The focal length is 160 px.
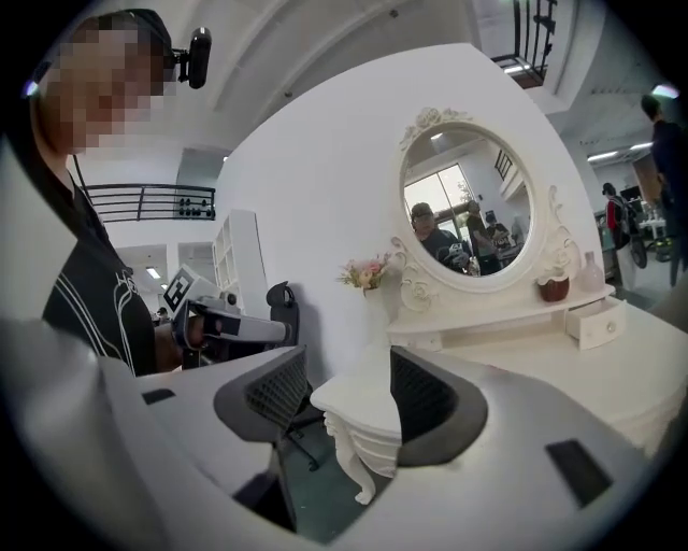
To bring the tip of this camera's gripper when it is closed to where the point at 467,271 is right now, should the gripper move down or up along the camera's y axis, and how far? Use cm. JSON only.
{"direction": "up", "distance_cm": 5.1}

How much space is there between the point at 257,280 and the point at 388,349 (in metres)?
1.23

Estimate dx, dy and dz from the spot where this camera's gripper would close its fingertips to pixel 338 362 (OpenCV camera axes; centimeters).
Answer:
(-4.7, 52.3, 84.4)

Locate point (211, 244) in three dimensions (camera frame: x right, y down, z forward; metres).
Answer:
(-2.698, -0.525, 2.676)

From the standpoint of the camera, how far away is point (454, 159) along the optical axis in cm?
47.7

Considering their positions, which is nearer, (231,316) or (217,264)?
(231,316)

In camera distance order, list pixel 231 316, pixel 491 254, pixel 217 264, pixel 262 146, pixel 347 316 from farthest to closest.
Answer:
pixel 217 264 > pixel 262 146 > pixel 347 316 > pixel 491 254 > pixel 231 316

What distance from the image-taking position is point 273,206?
1.22 meters

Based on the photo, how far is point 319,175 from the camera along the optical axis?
2.864 ft

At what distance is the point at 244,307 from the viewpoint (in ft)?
3.89

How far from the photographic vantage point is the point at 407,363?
89 mm

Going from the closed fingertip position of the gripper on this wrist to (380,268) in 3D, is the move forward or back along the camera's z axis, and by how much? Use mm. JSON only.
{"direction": "forward", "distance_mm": 438}

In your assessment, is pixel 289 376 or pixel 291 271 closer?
pixel 289 376

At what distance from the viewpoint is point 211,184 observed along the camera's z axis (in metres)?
2.77

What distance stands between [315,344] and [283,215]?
0.97 m

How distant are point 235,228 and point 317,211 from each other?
2.935ft

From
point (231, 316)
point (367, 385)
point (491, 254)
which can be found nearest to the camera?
point (231, 316)

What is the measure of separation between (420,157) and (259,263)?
4.681 feet

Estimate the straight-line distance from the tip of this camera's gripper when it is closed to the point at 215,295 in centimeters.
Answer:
20.9

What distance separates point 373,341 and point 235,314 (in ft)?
1.88

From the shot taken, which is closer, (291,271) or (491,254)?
(491,254)

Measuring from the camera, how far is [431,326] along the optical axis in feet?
1.49

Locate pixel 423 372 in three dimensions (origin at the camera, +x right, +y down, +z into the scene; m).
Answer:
(0.042, 0.056, 0.076)

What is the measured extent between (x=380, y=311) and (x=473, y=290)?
34.6cm

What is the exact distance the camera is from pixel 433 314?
0.55 meters

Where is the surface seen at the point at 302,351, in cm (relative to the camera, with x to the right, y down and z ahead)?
(-3.0, 5.5, 10.2)

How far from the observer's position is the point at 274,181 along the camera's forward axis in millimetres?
1191
